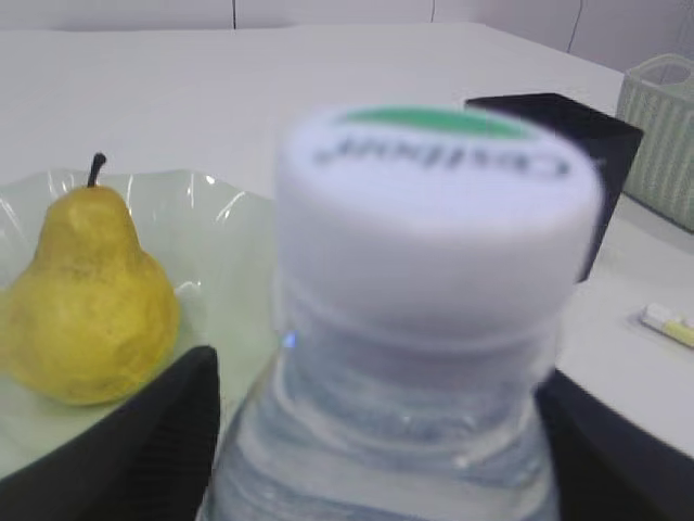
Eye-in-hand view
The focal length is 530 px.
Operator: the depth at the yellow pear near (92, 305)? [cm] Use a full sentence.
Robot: Along the camera's viewing axis, the yellow pear near (92, 305) is 21.3 centimetres out.
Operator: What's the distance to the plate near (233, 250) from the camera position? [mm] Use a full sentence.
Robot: Seen from the camera, the plate near (233, 250) lies at a depth of 302 millimetres.
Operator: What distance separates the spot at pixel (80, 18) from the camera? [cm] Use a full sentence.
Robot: In camera coordinates, the spot at pixel (80, 18) has a depth of 80.5 centimetres.
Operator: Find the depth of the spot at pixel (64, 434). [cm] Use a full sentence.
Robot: Relative to the camera, the spot at pixel (64, 434) sits at a depth of 22.2 centimetres.
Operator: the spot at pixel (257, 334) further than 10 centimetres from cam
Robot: yes
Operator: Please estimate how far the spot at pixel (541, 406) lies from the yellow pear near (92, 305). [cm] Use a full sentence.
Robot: A straight line from the spot at pixel (541, 406) to the yellow pear near (92, 305) would be 17.9 centimetres long.
